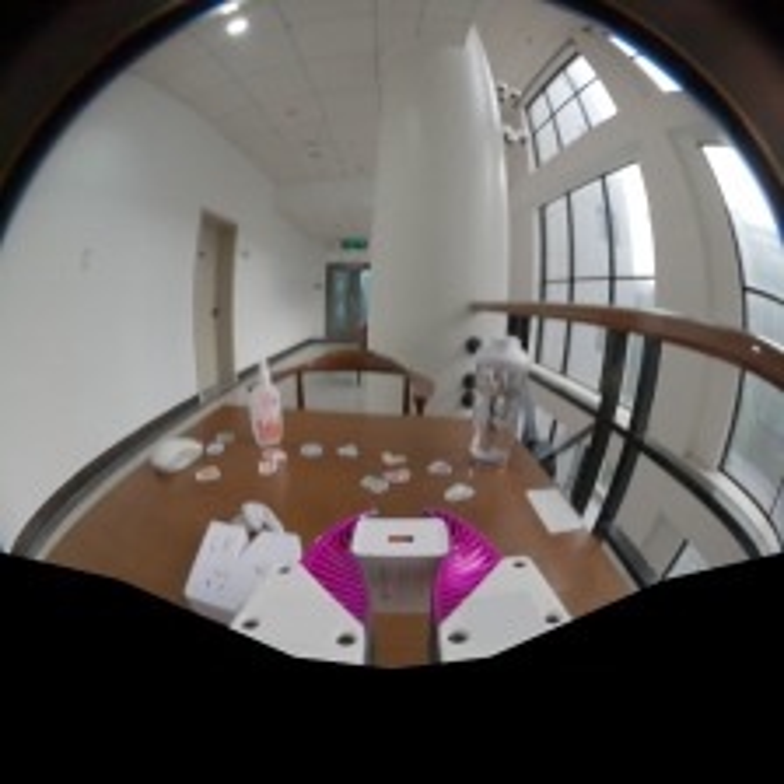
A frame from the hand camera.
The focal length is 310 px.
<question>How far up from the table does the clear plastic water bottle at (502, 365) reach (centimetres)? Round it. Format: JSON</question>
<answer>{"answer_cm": 20}</answer>
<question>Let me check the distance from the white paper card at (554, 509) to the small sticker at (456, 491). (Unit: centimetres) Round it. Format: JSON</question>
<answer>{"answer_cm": 15}</answer>
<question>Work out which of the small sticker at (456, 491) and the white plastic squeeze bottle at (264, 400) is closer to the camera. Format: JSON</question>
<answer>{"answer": "small sticker"}</answer>
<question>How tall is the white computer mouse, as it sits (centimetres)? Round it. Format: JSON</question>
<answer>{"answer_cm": 3}</answer>
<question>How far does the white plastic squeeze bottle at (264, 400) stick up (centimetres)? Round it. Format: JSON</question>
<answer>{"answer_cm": 12}</answer>
